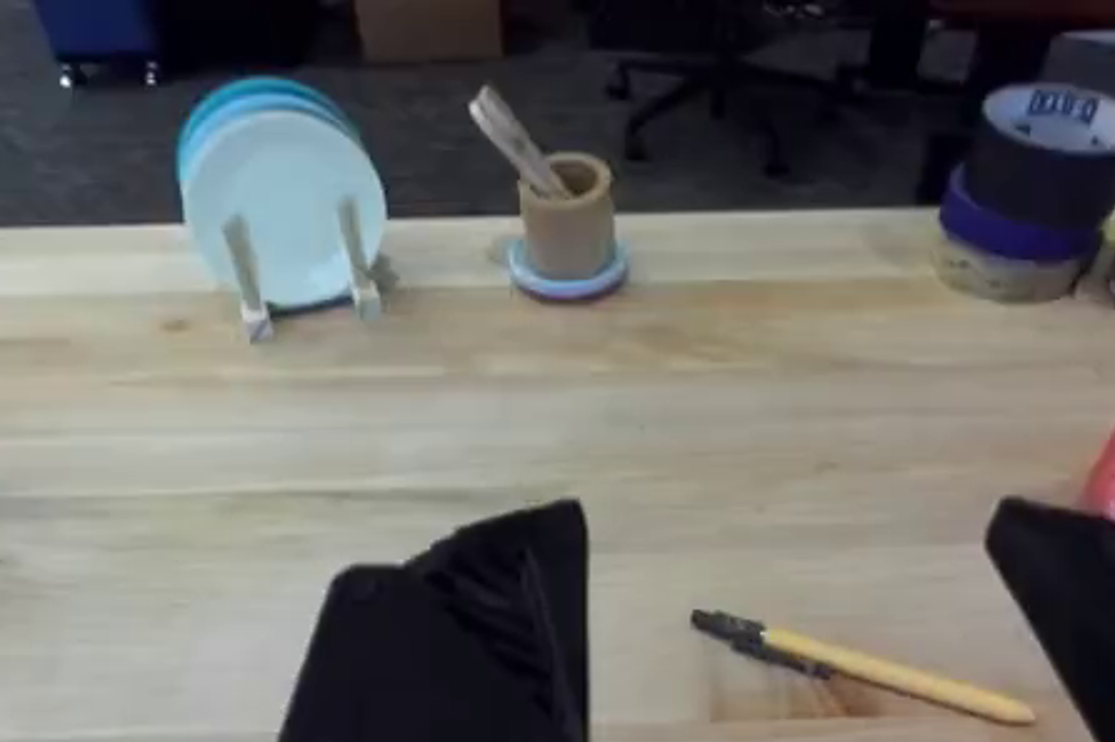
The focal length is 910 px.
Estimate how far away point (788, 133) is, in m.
2.67
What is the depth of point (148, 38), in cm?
292.5
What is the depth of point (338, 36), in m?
3.32
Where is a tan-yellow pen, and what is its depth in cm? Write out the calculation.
Location: (866, 668)
Edge pixels: (691, 622), (1033, 720)
Span in the image = √((1033 − 691)² + (720 − 622)²) = 356 px
Real span ≈ 14.5 cm
Distance from the camera = focal length × real span / span in the image = 910 × 14.5 / 356 = 37.1 cm
